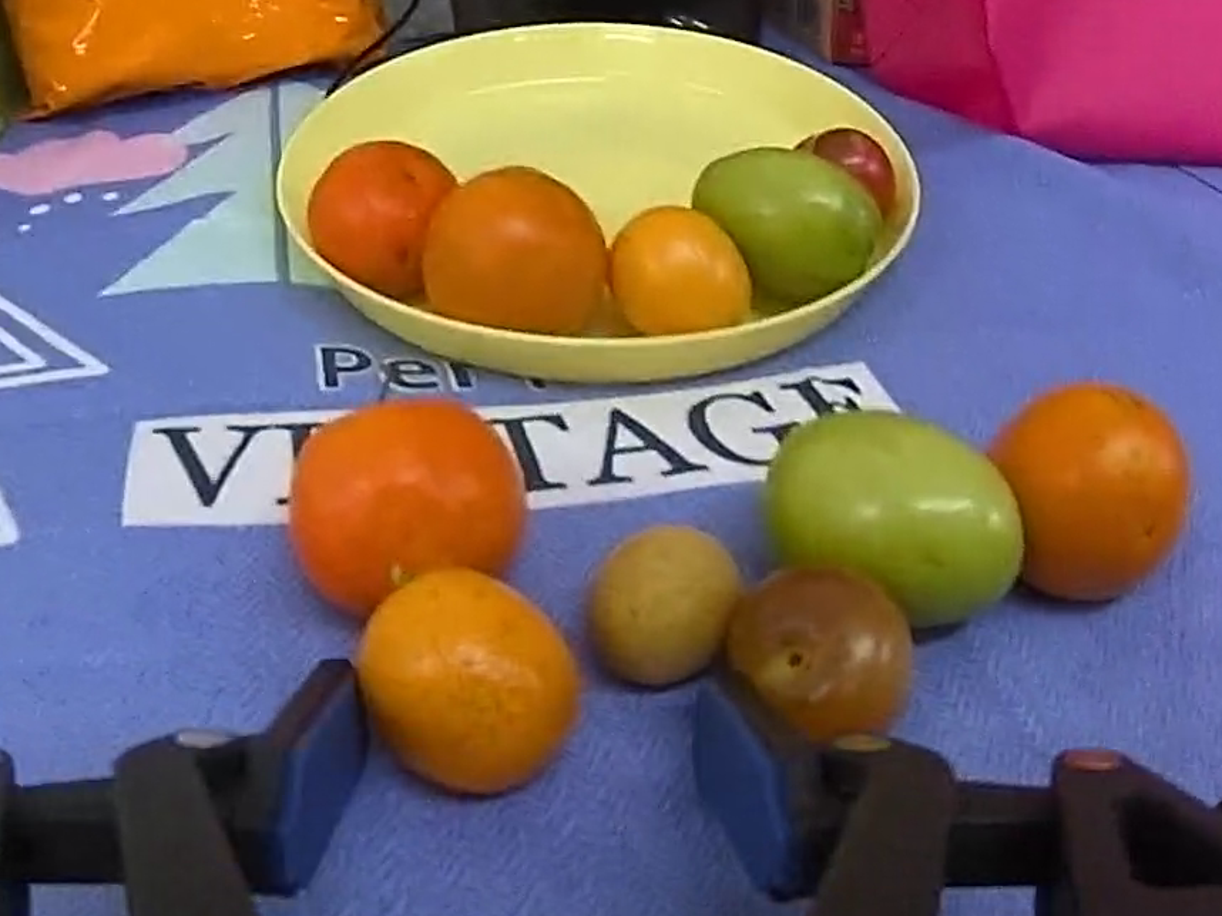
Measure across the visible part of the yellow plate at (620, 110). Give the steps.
Actual size: about 18.0 cm
Edge pixels: (278, 204), (919, 204)
Size in pixels = 919 - 278 = 641 px
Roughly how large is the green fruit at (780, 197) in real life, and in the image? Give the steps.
Actual size: about 4.3 cm
Edge pixels: (745, 151), (845, 284)
Size in pixels = sqrt((845 - 745)^2 + (284 - 151)^2) = 166 px
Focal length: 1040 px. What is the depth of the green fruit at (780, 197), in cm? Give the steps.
Distance = focal length * actual size / size in pixels = 1040 * 4.3 / 166 = 26.9 cm
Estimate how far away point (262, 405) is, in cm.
23.2
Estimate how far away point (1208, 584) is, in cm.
18.4
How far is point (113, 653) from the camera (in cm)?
17.2
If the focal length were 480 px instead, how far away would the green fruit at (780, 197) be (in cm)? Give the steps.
Distance = focal length * actual size / size in pixels = 480 * 4.3 / 166 = 12.4 cm
